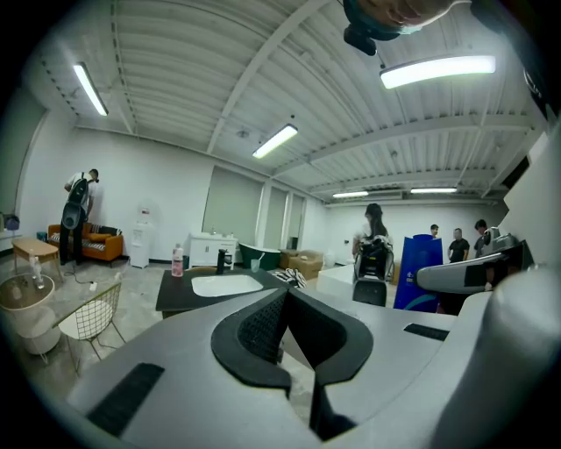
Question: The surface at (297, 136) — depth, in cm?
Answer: 215.0 cm or so.

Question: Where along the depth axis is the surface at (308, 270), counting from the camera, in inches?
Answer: The camera is 118.3 in from the surface at (308, 270).

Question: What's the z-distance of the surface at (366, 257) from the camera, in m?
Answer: I'd say 1.115 m.

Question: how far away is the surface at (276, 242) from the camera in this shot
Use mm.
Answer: The surface at (276, 242) sits about 4245 mm away.

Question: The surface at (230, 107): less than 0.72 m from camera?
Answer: No

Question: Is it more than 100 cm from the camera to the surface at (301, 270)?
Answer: Yes

